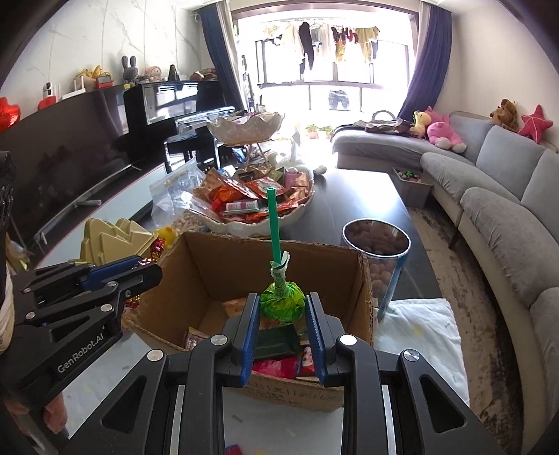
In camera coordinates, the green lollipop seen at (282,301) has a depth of 0.11 m.
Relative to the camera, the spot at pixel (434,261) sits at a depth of 0.94 m.
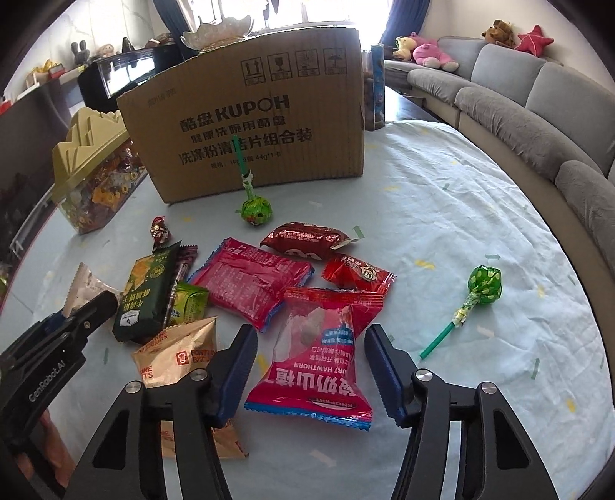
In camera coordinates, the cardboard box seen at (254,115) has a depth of 0.17 m.
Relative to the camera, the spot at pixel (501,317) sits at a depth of 0.12 m.
